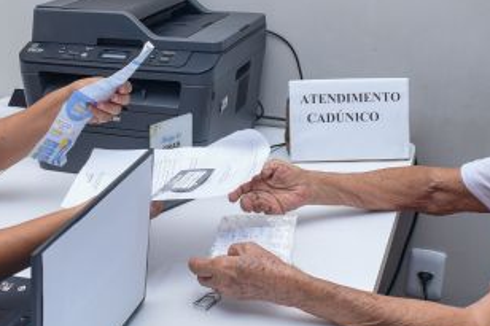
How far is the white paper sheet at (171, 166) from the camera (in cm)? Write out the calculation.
Opposite edges: (69, 187), (268, 160)
True size ≈ 37.4 cm
Size in the image = √((268 - 69)² + (187 - 160)²) = 201 px
Focal length ≈ 750 px
Distance from the camera = focal length × true size / size in the image = 750 × 37.4 / 201 = 139.6 cm
